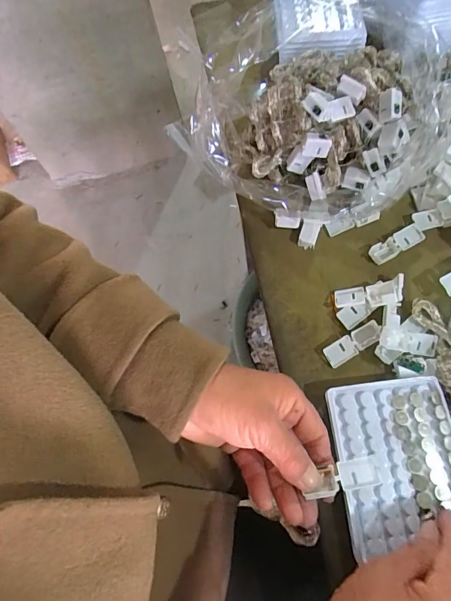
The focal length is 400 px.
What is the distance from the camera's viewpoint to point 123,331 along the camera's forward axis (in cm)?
26.8

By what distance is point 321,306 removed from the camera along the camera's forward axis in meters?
0.376

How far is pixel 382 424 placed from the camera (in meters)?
0.316

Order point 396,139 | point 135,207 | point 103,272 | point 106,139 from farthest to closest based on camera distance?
point 135,207 > point 106,139 > point 396,139 > point 103,272

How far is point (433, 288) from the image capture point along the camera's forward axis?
14.56 inches

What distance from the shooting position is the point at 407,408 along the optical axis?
31.4cm

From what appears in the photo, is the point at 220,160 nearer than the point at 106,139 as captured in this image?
Yes

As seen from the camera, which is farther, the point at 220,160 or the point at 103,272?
the point at 220,160

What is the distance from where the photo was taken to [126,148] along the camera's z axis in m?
1.210

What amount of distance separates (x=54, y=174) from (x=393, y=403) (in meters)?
1.222

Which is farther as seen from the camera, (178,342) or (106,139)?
(106,139)

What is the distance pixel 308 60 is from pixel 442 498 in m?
0.407

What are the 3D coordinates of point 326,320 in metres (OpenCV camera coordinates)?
(0.097, 0.018, 0.371)

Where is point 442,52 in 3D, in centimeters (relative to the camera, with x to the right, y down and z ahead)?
(25.4, -28.8, 44.3)

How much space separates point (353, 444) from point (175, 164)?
1140mm

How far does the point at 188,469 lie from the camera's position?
0.373 m

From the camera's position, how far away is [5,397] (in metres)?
0.204

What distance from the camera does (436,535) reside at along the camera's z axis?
0.257m

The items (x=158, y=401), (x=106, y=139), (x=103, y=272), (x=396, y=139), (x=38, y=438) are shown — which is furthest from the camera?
(x=106, y=139)

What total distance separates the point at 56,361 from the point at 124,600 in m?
0.125

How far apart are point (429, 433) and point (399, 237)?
18.2 centimetres

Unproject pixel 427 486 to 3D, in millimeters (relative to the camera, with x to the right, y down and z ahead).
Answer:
(153, 139, 291)

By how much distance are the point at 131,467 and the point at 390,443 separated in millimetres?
197
